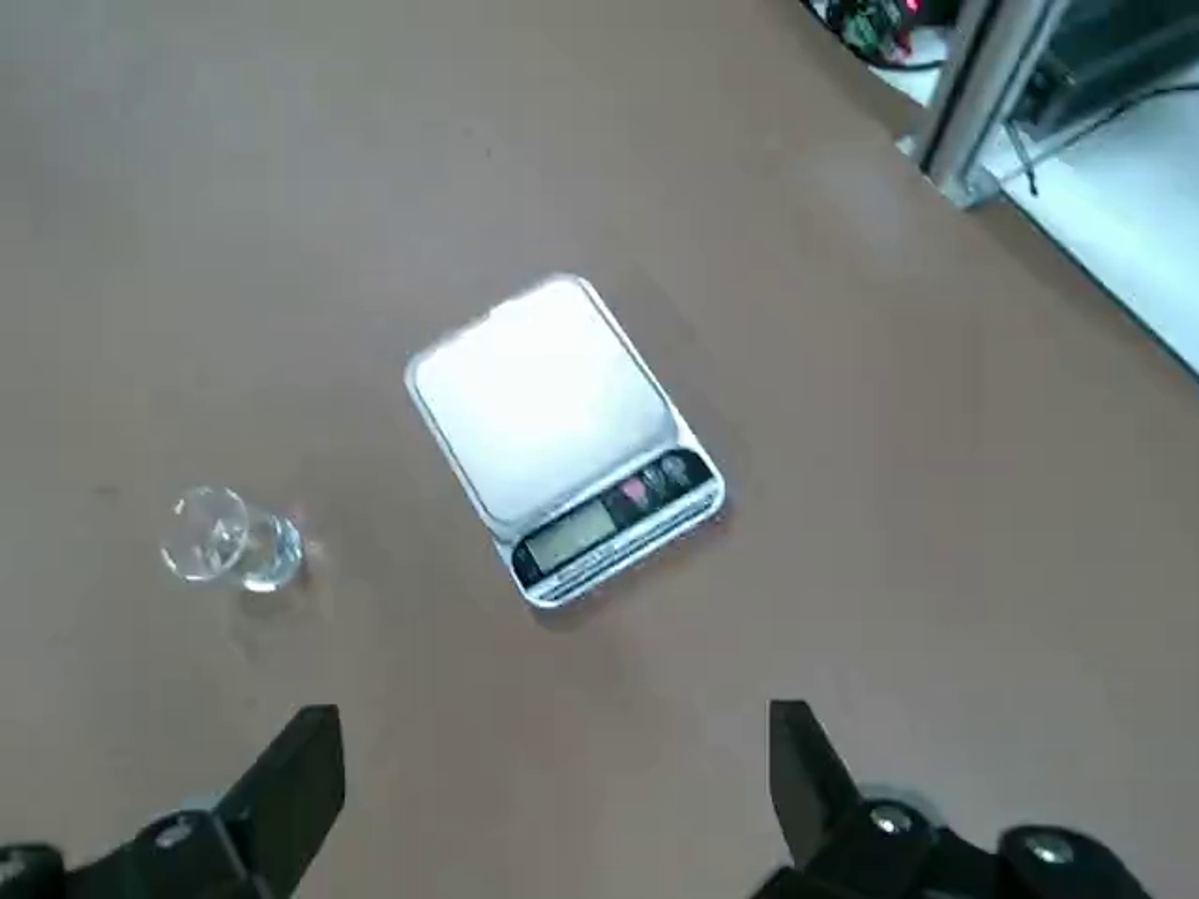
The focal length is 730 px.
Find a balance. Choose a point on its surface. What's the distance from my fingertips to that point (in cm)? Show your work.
Where the fingertips would meet: at (562, 706), depth ~ 15.6 cm
Balance: at (585, 472), depth ~ 46.5 cm
Forward = object depth - fingertip depth = 46.5 - 15.6 = 30.9 cm
Right of the fingertips ~ -0.2 cm
Down from the fingertips ~ -4.2 cm
Total distance = sqrt(forward**2 + right**2 + down**2) = sqrt(30.9**2 + (-0.2)**2 + (-4.2)**2) = 31.2 cm
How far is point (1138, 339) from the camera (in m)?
0.490
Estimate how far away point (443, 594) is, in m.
0.485
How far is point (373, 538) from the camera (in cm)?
50.4
